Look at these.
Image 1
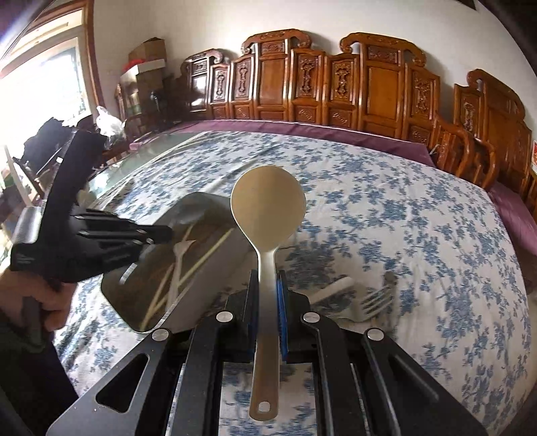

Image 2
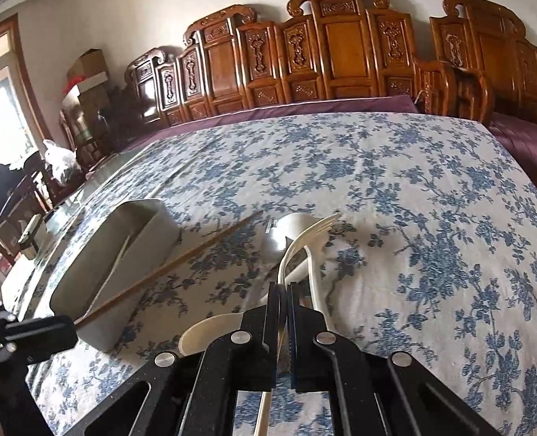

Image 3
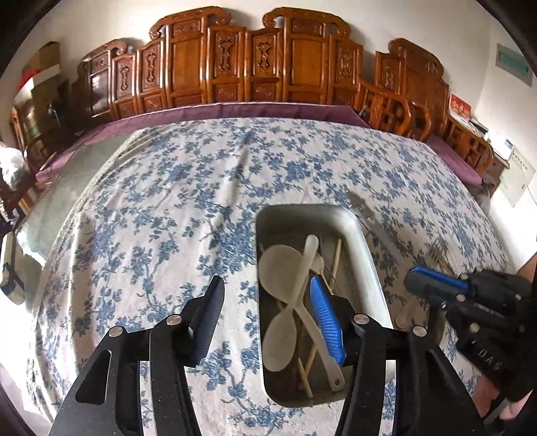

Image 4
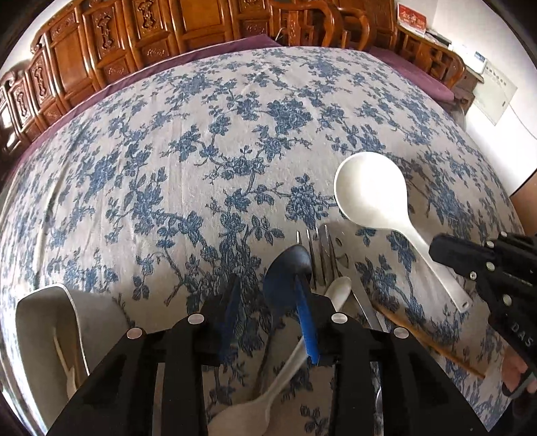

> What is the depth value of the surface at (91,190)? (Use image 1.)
Somewhere near 52.9 cm.
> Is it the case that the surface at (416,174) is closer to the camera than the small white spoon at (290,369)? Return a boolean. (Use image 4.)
false
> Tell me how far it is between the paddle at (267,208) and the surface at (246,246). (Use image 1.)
My estimate is 13.4 cm.
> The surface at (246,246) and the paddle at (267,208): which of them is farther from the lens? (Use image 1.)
The farther one is the surface at (246,246).
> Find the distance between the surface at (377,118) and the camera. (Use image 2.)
Roughly 48.7 cm from the viewpoint.
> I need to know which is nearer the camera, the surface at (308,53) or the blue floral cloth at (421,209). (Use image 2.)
That's the blue floral cloth at (421,209).
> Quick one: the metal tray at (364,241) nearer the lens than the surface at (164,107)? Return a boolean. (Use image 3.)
true
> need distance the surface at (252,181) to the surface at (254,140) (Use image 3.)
About 16.2 cm.
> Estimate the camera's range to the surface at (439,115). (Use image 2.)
About 57.5 cm from the camera.
